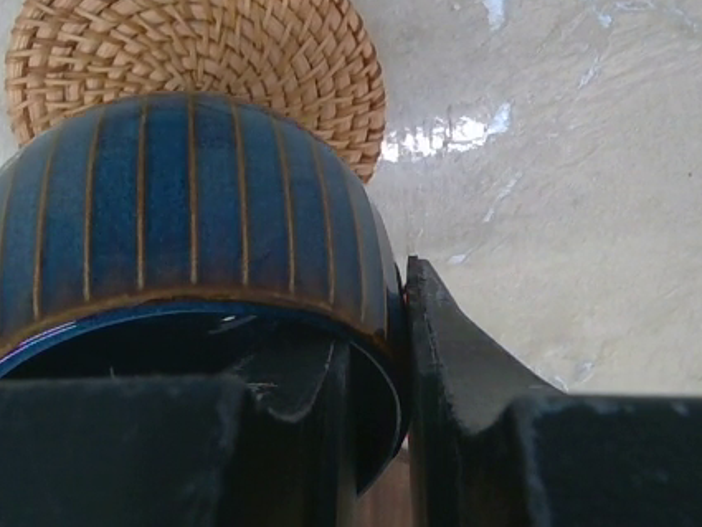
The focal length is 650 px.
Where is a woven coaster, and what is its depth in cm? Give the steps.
Position in the image: (205, 2)
Endpoints: (19, 17), (376, 55)
Size in pixels = sqrt((376 - 19)^2 + (55 - 17)^2) = 359 px
Real size: about 9.7 cm
Distance from the camera = focal length * real size / size in pixels = 650 * 9.7 / 359 = 17.6 cm
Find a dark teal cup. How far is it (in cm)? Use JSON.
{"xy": [172, 207], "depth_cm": 9.1}
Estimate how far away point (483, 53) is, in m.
0.200
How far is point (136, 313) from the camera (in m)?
0.083
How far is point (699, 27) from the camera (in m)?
0.207
